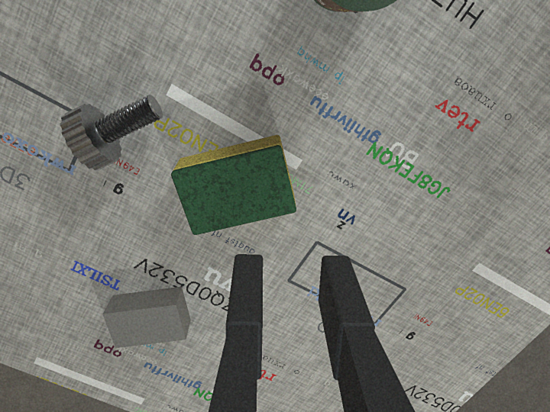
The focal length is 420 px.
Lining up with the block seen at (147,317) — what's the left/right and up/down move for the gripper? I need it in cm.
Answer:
The move is 11.8 cm to the left and 17.4 cm down.
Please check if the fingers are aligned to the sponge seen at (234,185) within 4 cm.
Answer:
No
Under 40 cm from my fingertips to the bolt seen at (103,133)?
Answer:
Yes
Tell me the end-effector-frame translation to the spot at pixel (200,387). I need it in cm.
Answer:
8.2 cm to the left, 29.3 cm down and 24.4 cm forward in the gripper frame.
